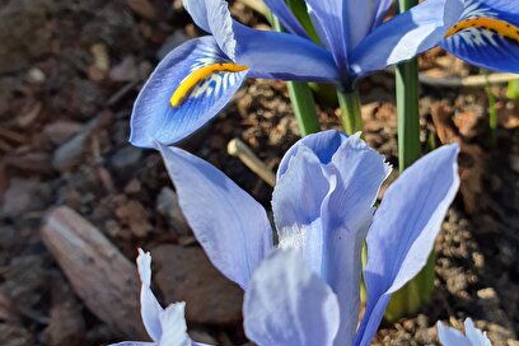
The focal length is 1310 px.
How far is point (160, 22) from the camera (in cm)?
25.8
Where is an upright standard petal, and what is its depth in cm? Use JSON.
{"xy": [331, 215], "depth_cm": 16.2}
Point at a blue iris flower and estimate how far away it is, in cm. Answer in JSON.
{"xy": [316, 345], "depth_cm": 15.5}
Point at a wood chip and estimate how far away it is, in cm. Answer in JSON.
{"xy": [94, 270], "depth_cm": 22.3}
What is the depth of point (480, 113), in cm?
24.4
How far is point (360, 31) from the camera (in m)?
0.192
